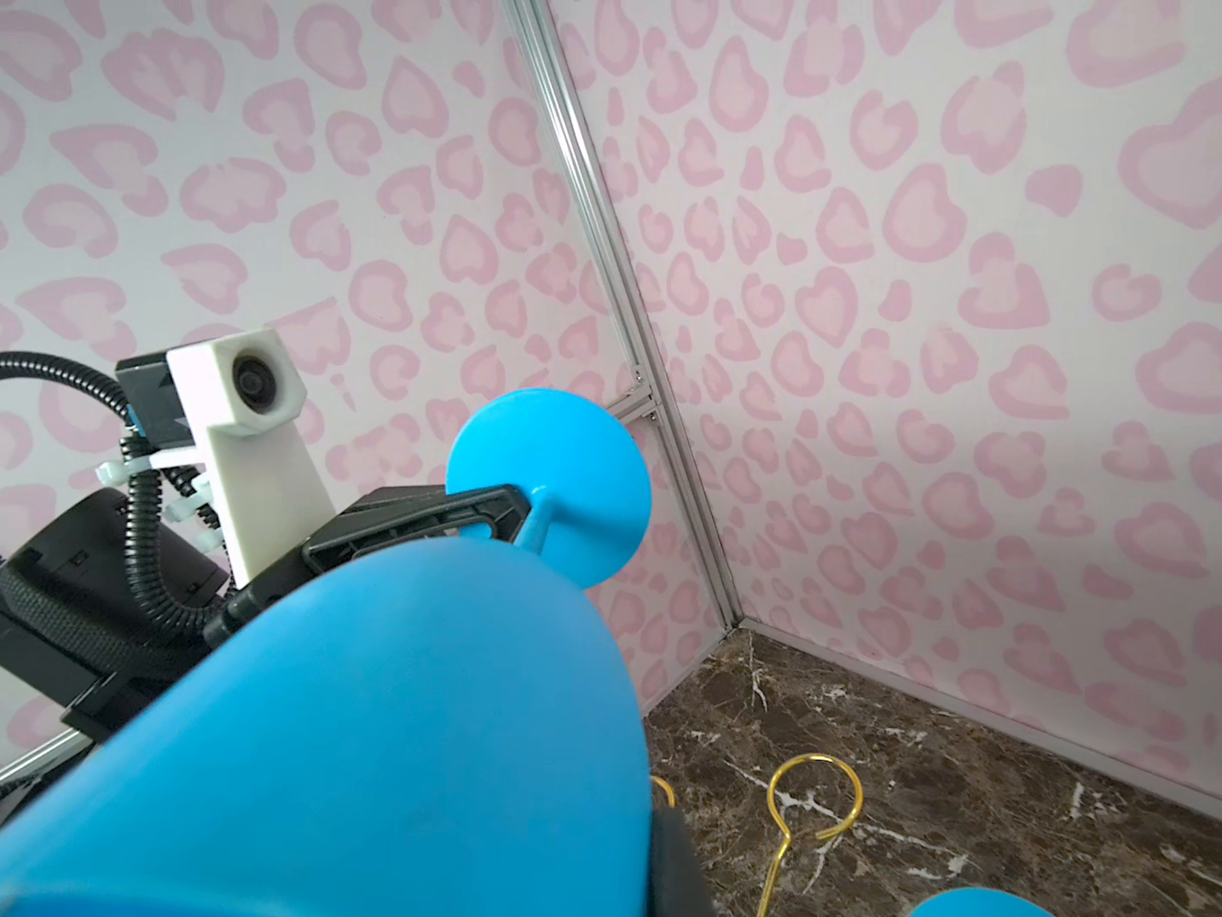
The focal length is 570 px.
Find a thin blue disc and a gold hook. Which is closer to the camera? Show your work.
Thin blue disc: pixel (543, 438), depth ~ 19.5 cm
Gold hook: pixel (799, 758), depth ~ 69.7 cm
Comparison: 19.5 < 69.7
Answer: thin blue disc
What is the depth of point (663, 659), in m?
0.951
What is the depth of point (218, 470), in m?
0.197
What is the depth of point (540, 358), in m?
0.764
